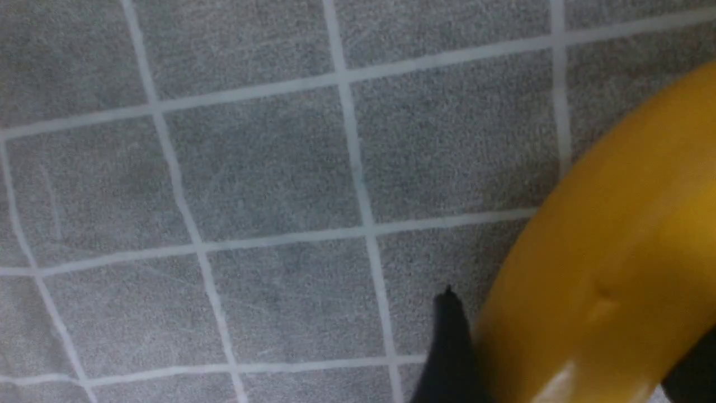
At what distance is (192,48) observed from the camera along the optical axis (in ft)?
0.435

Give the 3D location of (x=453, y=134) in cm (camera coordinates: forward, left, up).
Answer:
(12.7, -2.1, 1.9)

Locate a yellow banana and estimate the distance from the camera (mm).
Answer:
(604, 269), 86 mm

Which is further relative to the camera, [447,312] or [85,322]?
[85,322]

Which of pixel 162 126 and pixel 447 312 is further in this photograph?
pixel 162 126

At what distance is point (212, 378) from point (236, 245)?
4.8cm

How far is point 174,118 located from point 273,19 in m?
0.039

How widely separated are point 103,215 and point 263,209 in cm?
5.0

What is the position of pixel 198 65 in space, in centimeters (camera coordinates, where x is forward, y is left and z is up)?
(13.4, 4.5, 3.8)

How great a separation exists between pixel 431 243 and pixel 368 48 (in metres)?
0.053

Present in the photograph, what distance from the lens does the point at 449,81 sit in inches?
4.88

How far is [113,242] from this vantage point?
153 mm

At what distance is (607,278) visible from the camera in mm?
86

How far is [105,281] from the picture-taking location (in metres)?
0.158

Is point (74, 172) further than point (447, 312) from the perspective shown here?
Yes

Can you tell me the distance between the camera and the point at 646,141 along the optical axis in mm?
87

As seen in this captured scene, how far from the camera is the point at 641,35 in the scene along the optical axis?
114 millimetres

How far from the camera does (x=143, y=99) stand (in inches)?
5.47
